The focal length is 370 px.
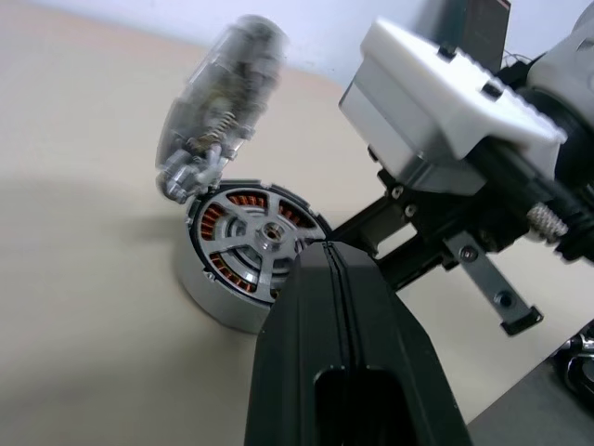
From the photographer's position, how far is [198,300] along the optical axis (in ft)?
0.588

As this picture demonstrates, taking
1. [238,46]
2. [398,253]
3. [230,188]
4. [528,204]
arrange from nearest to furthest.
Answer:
[528,204] < [238,46] < [398,253] < [230,188]

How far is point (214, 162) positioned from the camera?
168mm

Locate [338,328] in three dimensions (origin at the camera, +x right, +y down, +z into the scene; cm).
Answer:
(0.7, 1.8, 6.2)

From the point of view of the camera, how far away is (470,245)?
135mm

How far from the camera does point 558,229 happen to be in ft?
0.323

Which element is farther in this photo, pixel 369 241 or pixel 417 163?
pixel 369 241

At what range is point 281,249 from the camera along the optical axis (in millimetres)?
188

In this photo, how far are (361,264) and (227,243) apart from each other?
116 millimetres

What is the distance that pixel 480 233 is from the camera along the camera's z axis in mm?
135

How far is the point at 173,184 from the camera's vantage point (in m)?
0.162

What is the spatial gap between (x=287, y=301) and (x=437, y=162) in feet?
0.194

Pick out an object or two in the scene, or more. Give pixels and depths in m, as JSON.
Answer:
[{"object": "lid", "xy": [218, 103], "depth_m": 0.140}]

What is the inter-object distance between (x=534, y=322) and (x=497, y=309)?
1.1cm

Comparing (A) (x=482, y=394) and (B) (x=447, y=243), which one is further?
(A) (x=482, y=394)

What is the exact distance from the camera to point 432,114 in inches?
3.61

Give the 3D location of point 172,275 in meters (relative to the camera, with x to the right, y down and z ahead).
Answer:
(-0.068, 0.027, 0.198)

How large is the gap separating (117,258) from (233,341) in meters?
0.077
